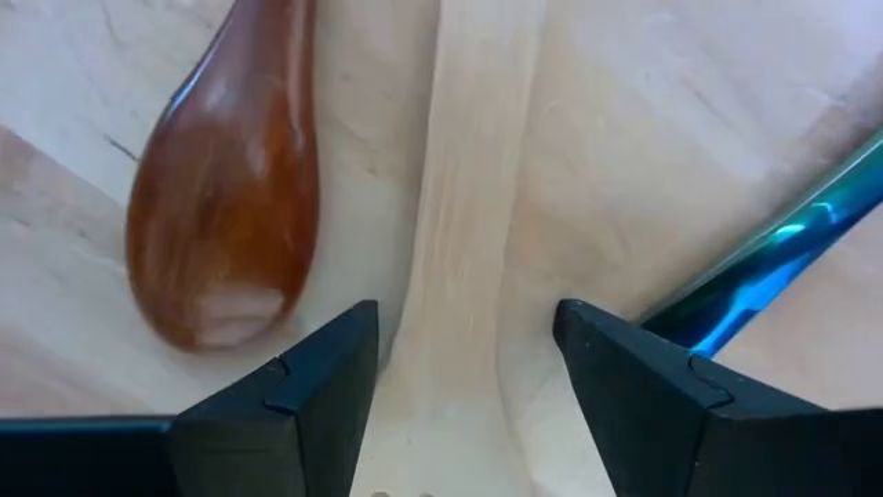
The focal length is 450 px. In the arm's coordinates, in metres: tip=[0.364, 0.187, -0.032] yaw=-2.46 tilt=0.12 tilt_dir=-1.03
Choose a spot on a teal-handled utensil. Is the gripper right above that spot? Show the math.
Teal-handled utensil: pixel (773, 256)
Going straight down, the gripper lands at: (482, 321)
Error right in the image ≈ 0.055 m
Error up in the image ≈ 0.021 m
Image right, in the arm's axes = (cos(yaw), sin(yaw)) = (cos(-2.46), sin(-2.46)) = (-0.777, -0.630)
Image up, in the arm's axes = (-sin(yaw), cos(yaw)) = (0.630, -0.777)
Move = error right × image right + error up × image up = 0.055 × (-0.777, -0.630) + 0.021 × (0.630, -0.777) = (-0.030, -0.051) m
New position = tip + move = (0.364, 0.187) + (-0.030, -0.051) = (0.334, 0.136) m
Distance to move = √((-0.030)² + (-0.051)²) = 0.059 m
Lined up (within 0.02 m)? 0.059 ≥ 0.02, so no
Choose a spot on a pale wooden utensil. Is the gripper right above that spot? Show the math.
Pale wooden utensil: pixel (468, 207)
Going straight down, the gripper lands at: (482, 321)
Error right in the image ≈ -0.004 m
Error up in the image ≈ 0.029 m
Image right, in the arm's axes = (cos(yaw), sin(yaw)) = (cos(-2.46), sin(-2.46)) = (-0.777, -0.630)
Image up, in the arm's axes = (-sin(yaw), cos(yaw)) = (0.630, -0.777)
Move = error right × image right + error up × image up = -0.004 × (-0.777, -0.630) + 0.029 × (0.630, -0.777) = (0.021, -0.020) m
New position = tip + move = (0.364, 0.187) + (0.021, -0.020) = (0.385, 0.167) m
Distance to move = √(0.021² + (-0.020)²) = 0.029 m
Lined up (within 0.02 m)? 0.029 ≥ 0.02, so no
